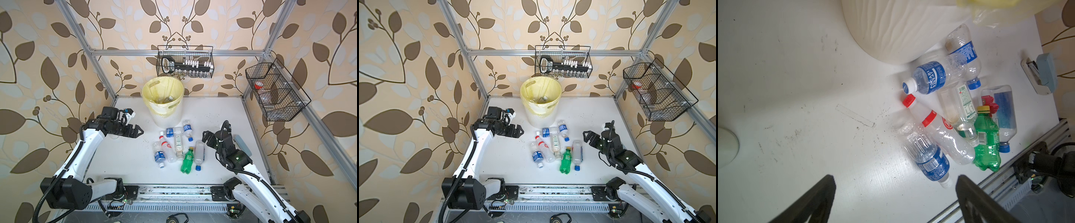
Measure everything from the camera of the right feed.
[INFO] fingertip move to the white-capped bottle at pixel <930, 77>: Right: 0.072 m, then up: 0.030 m, then forward: 0.195 m
[INFO] the green bottle at pixel <986, 142> depth from viewpoint: 0.318 m
[INFO] the green bottle at pixel <986, 142> lateral side: Right
